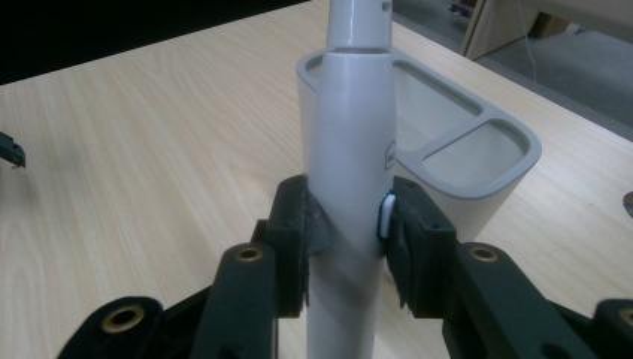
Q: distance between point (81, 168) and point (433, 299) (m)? Roughly 0.339 metres.
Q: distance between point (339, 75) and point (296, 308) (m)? Roughly 0.057 metres.
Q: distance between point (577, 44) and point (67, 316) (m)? Roughly 2.284 metres.
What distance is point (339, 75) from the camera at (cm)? The camera is 8.1 centimetres from point (339, 75).
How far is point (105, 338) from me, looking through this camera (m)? Roughly 0.053 metres from the viewpoint.
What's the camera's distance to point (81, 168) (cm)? It's about 30.3 centimetres away.
